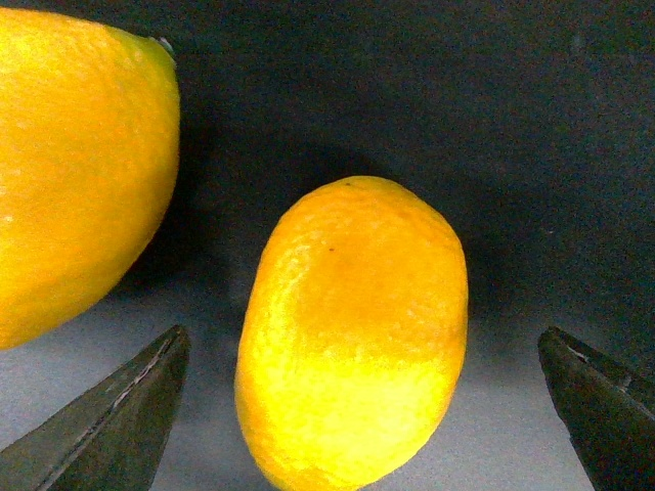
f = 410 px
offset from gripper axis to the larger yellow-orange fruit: Left by 0.058 m / up by 0.043 m.
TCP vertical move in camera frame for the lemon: Up.
